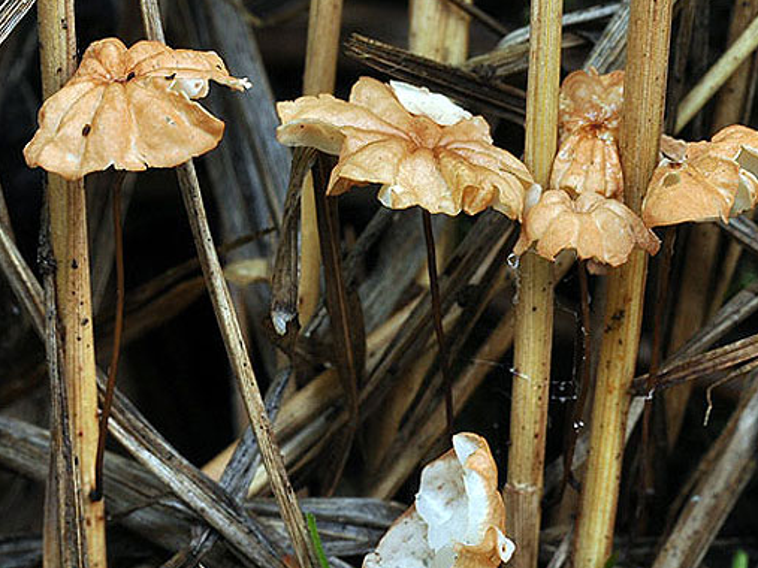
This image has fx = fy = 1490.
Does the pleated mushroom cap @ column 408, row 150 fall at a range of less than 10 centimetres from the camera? yes
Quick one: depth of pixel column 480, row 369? It's about 7.8 centimetres away.
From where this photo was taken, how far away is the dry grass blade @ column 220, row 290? The depth is 6.7 centimetres.
